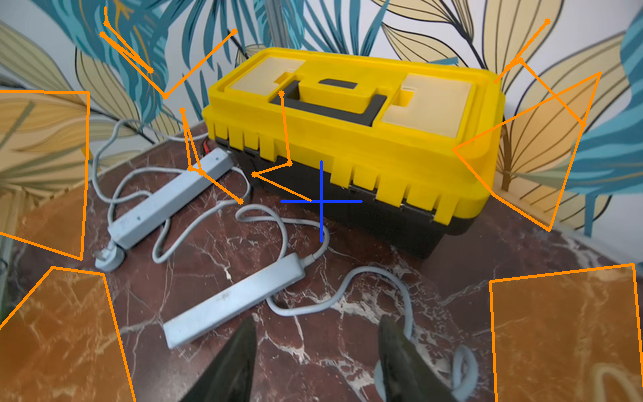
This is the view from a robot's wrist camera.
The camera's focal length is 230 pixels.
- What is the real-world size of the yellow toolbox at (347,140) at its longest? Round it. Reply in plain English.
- That's around 34 centimeters.
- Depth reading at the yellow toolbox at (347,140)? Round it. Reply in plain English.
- The yellow toolbox at (347,140) sits about 22 centimeters away.
